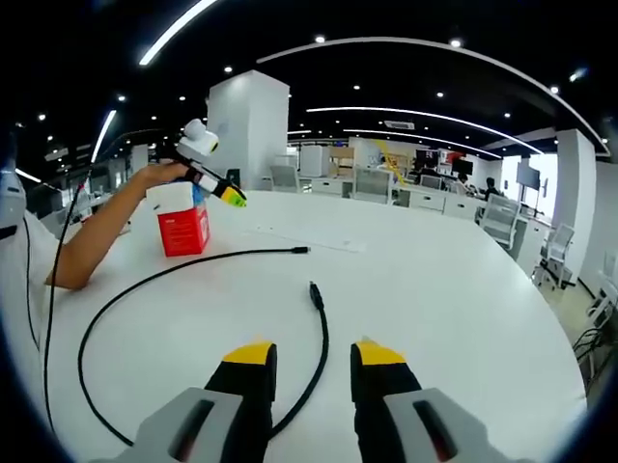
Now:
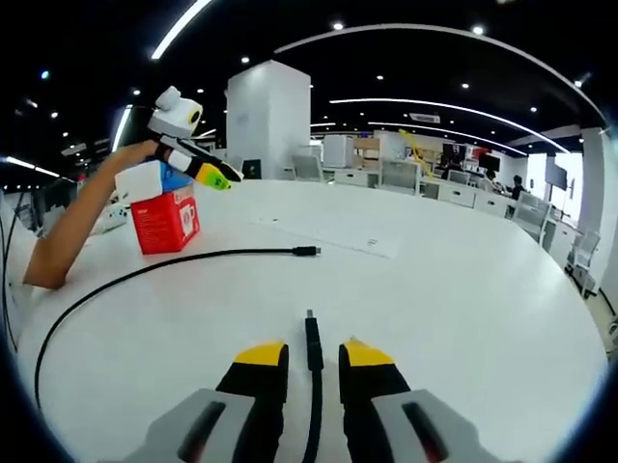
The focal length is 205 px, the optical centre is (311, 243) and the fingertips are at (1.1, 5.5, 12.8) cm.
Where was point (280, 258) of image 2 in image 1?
[282, 255]
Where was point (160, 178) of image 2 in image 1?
[191, 196]
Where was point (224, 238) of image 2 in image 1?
[232, 242]
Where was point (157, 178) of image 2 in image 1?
[189, 196]
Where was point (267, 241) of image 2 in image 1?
[270, 244]
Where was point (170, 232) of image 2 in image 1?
[194, 238]
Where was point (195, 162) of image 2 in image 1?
[220, 185]
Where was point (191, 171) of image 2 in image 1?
[217, 192]
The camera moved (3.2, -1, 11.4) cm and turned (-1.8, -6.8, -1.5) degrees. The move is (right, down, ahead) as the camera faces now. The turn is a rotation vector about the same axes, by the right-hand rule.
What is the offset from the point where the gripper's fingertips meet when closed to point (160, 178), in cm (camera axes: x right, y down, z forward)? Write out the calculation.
In image 1: (191, 196)
Lens distortion: too large to triangulate
Depth by eye: about 20.8 cm
Right of the camera: about -20.1 cm
Down from the camera: about -8.6 cm
From the fingertips = (right, down, depth) - fingertips = (-20.1, -8.6, 20.8) - (1.1, 5.5, 12.8) = (-21.2, -14.1, 8.0) cm
Would the fingertips close on that exact spot? no
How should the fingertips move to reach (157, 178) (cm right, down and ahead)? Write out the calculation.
In image 1: (189, 196)
Lens distortion: too large to triangulate
Depth by eye: about 20.5 cm
Right of the camera: about -20.4 cm
Down from the camera: about -8.6 cm
From the fingertips = (right, down, depth) - fingertips = (-20.4, -8.6, 20.5) - (1.1, 5.5, 12.8) = (-21.5, -14.1, 7.7) cm
Would the fingertips close on that exact spot? no
